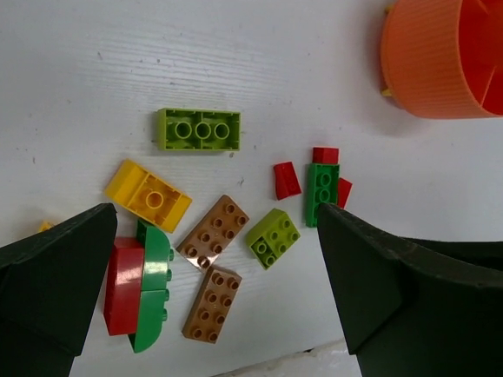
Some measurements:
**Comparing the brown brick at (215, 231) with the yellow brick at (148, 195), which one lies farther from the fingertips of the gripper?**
The brown brick

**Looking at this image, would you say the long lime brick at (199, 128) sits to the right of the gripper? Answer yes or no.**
No

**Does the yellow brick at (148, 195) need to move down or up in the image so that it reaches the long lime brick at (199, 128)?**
Up

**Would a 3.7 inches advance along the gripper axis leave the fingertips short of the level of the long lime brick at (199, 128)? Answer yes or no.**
Yes

